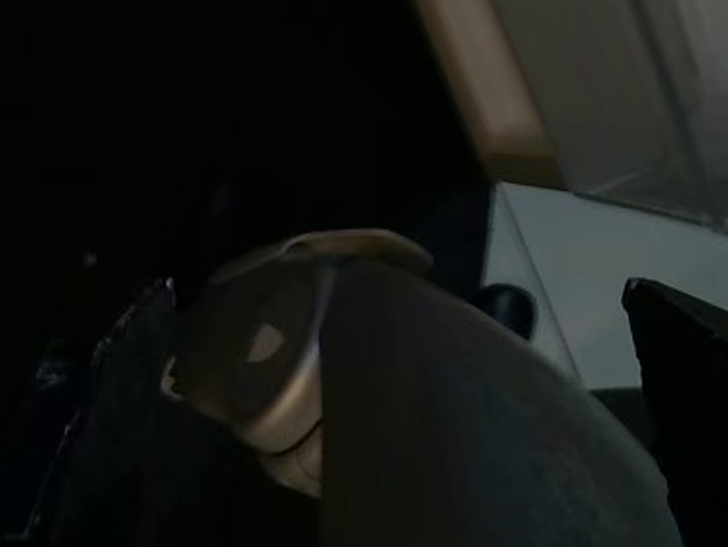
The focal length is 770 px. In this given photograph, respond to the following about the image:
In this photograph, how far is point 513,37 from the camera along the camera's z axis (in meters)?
0.416

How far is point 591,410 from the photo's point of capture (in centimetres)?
14.3

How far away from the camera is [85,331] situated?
0.087 m

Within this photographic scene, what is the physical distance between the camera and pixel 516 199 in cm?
74.3

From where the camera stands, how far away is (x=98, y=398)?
7.8 centimetres

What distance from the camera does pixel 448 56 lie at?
21.89 inches

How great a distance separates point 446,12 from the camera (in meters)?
0.519

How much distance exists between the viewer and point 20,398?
0.248ft

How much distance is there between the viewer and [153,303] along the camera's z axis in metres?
0.103
